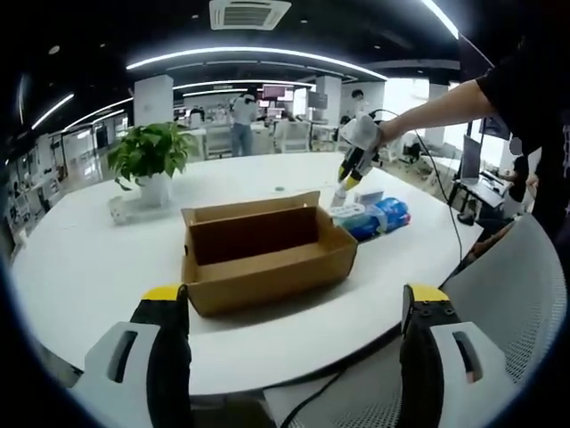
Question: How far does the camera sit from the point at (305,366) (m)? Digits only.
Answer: 0.199

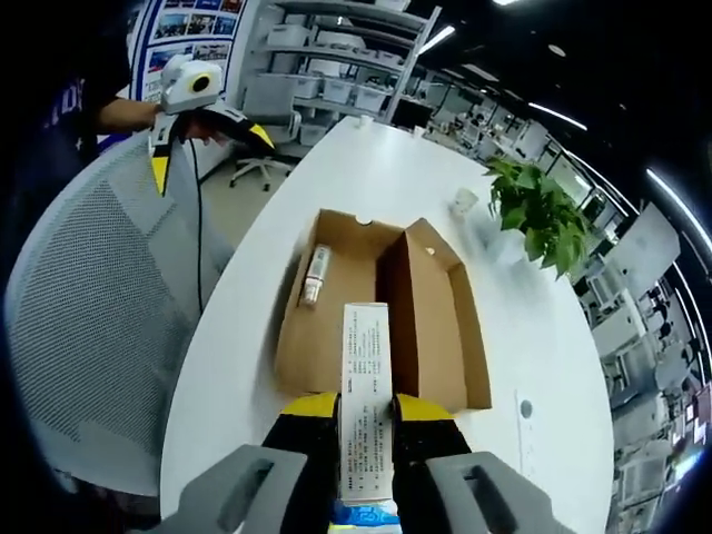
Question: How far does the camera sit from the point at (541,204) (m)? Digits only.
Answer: 0.437

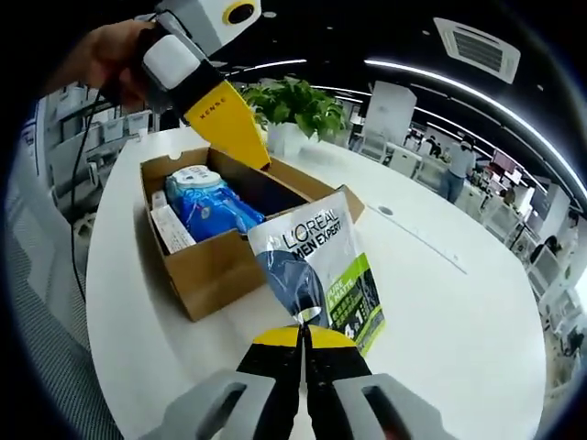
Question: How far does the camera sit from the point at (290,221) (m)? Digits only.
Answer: 0.124

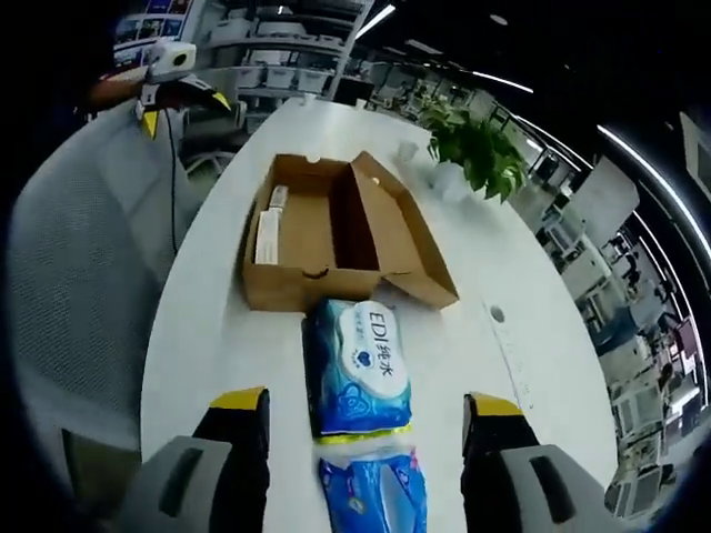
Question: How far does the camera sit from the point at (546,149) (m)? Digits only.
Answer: 3.823

